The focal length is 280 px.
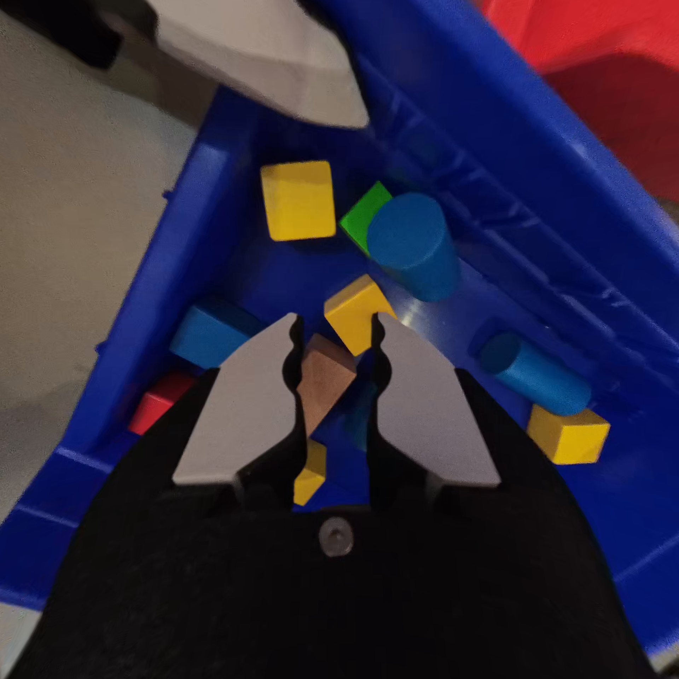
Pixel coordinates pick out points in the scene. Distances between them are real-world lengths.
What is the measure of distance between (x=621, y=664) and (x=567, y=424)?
0.556 ft

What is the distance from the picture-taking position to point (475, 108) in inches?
2.53

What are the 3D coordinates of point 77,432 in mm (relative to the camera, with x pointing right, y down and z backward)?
(-128, 45, -139)

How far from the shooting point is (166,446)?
6.8 centimetres

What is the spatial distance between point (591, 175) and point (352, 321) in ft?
0.329

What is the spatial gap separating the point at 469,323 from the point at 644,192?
122 mm

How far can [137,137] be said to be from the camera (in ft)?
0.462

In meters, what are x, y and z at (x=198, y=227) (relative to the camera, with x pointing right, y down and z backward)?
(-0.055, -0.043, -0.110)

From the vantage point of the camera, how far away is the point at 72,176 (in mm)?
145

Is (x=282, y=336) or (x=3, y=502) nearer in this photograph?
(x=282, y=336)

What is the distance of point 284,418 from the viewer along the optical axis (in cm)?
7.6

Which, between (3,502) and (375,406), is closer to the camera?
(375,406)

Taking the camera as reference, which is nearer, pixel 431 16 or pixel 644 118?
pixel 431 16

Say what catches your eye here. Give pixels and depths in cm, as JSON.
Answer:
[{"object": "blue bin", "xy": [121, 367], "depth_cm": 12.9}]

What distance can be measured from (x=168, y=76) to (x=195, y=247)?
0.297ft

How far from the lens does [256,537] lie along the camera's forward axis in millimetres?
49

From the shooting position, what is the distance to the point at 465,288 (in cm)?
17.3

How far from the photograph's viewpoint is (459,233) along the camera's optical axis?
0.433ft
